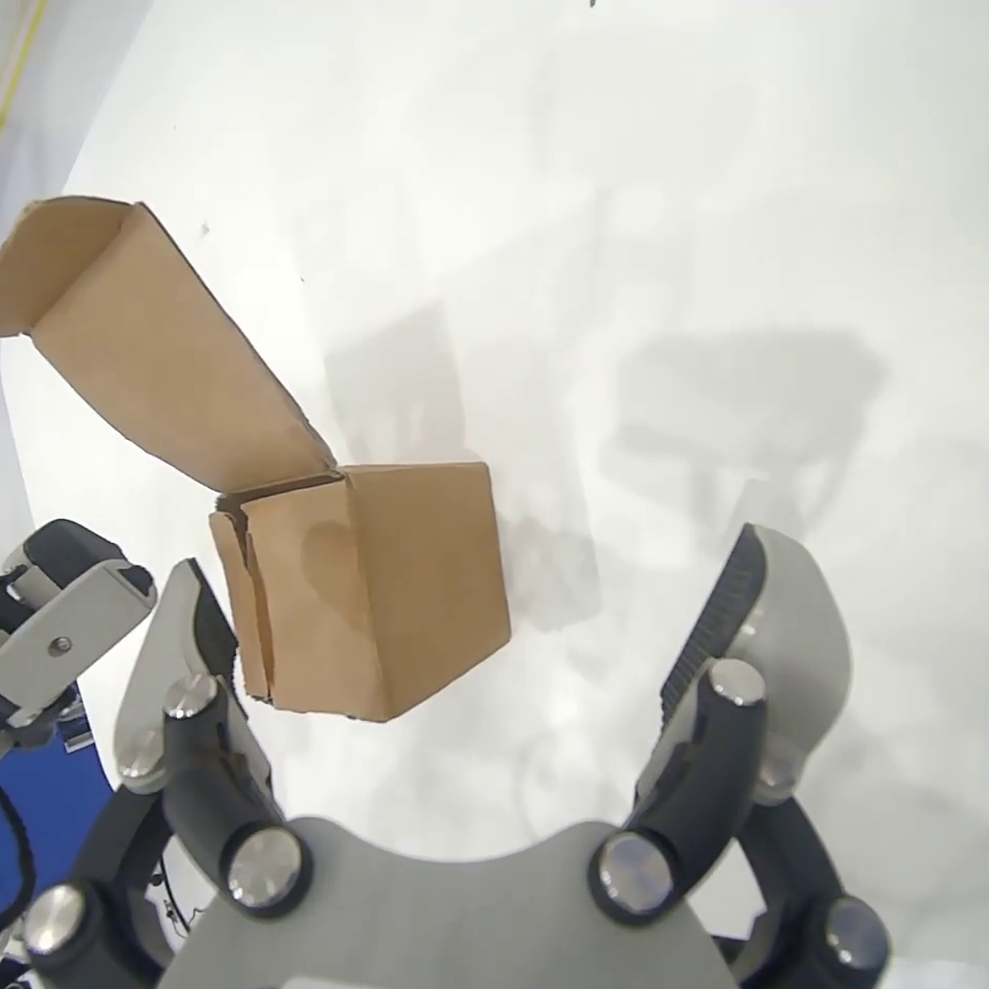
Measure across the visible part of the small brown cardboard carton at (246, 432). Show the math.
Actual size ≈ 17.0 cm
Endpoints: (56, 199), (450, 681)
Apparent size = √((450 - 56)² + (681 - 199)²) = 623 px
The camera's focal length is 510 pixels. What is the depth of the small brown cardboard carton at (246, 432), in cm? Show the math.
Distance from the camera = focal length × actual size / apparent size = 510 × 17.0 / 623 = 13.9 cm
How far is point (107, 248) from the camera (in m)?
0.115
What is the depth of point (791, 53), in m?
0.135
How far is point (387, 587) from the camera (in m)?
0.160
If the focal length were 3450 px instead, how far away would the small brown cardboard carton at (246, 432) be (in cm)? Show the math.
Distance from the camera = focal length × actual size / apparent size = 3450 × 17.0 / 623 = 94.1 cm
